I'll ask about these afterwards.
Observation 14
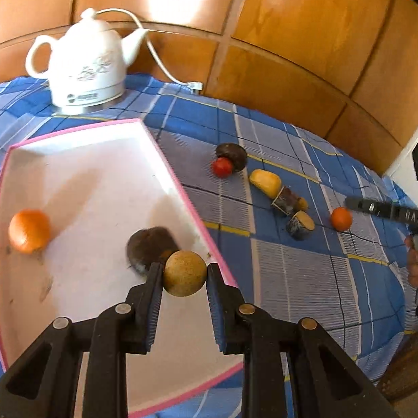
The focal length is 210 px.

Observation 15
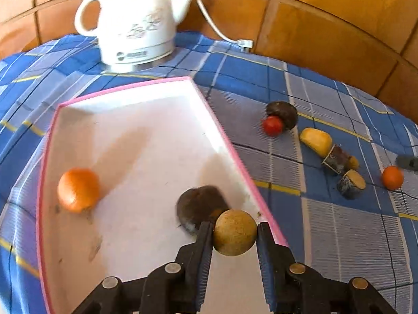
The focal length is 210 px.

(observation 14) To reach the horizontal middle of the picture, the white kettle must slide right.
